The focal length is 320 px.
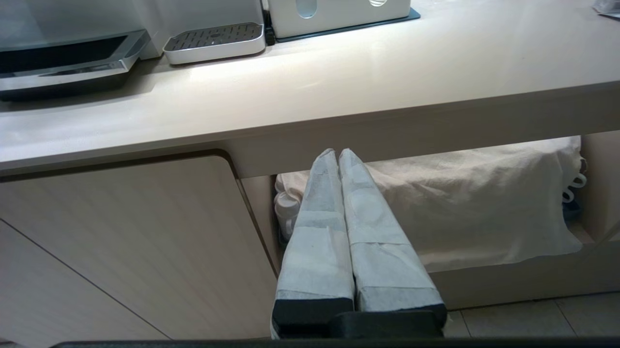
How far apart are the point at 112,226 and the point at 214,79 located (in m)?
0.319

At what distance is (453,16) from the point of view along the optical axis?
0.614 meters

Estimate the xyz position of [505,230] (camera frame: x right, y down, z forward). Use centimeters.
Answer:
(48.3, 13.2, 77.0)

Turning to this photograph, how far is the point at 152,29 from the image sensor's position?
58.6cm

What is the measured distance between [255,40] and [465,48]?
0.361 meters

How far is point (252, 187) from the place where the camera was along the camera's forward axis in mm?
590

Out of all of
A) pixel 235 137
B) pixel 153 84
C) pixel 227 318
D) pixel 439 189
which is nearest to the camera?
pixel 235 137

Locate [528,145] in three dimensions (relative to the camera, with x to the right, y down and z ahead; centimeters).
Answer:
(50.4, -7.5, 71.9)

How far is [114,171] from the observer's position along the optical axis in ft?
1.510

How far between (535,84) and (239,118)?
41.6cm

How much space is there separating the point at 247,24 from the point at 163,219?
0.405 metres

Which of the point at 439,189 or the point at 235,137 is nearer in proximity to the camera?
the point at 235,137

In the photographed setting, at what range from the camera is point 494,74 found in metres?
0.459

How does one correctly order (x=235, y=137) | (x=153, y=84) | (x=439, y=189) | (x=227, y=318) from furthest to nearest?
1. (x=227, y=318)
2. (x=439, y=189)
3. (x=153, y=84)
4. (x=235, y=137)

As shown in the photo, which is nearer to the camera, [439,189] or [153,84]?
[153,84]

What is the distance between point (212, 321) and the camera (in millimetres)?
908

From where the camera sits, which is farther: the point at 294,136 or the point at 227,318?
the point at 227,318

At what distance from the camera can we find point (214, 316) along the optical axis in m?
0.885

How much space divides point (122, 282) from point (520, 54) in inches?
35.36

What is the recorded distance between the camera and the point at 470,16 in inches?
23.88

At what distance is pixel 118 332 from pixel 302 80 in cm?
93.8

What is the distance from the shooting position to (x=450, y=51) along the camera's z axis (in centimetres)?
51.8

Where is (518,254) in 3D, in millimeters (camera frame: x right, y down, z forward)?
(519, 192, 776)
